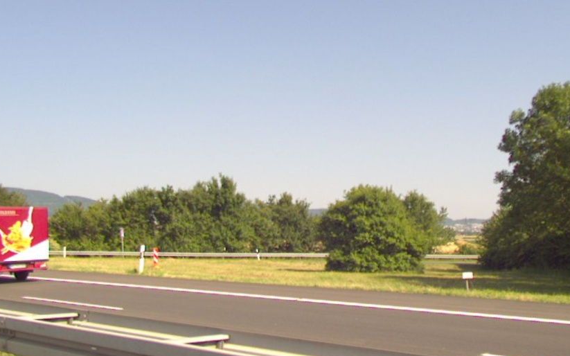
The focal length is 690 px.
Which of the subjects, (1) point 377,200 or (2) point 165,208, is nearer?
(1) point 377,200

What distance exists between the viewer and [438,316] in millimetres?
12642

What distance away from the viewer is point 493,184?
1257 inches

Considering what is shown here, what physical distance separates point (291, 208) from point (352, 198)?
2743cm

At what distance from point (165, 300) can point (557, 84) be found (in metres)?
21.2

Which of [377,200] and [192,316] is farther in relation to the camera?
[377,200]

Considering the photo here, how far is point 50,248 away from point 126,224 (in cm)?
5311

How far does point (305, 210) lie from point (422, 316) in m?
63.9

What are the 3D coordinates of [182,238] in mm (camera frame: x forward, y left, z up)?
(71183, 10549, -6129)

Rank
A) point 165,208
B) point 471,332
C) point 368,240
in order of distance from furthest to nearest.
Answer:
point 165,208
point 368,240
point 471,332

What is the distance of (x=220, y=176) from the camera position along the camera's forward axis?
73612 millimetres

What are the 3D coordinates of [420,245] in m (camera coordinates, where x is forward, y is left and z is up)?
(46.80, -9.24, -4.50)

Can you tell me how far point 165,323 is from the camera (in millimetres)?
12432

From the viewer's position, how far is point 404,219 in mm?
47765

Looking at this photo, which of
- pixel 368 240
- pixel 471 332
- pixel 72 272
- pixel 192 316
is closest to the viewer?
pixel 471 332

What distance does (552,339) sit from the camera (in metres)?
9.95

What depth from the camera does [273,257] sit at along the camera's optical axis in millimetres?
70328

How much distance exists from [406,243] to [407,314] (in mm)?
33590

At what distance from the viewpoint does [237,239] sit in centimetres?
7216

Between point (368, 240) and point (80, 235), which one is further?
point (368, 240)

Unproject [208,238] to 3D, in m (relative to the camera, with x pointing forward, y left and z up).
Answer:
(71.86, 8.00, -6.17)

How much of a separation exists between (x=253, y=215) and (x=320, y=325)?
204 ft

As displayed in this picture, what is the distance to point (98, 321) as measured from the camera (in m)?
12.8
